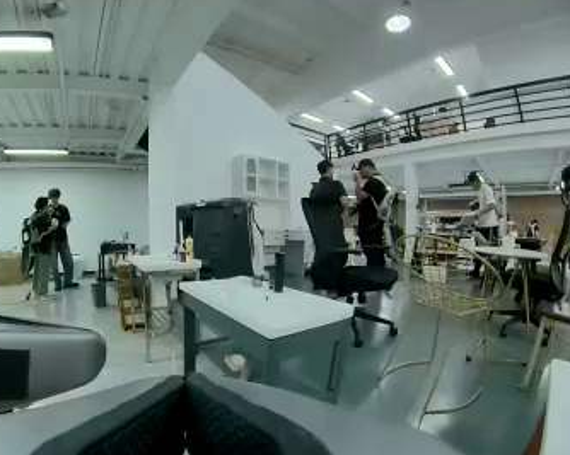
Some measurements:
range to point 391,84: 6.2 meters.
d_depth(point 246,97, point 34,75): 2.5 meters.
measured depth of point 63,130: 3.2 meters.
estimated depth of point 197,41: 1.9 meters.
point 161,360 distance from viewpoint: 1.7 meters.
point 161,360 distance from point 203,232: 1.3 meters.
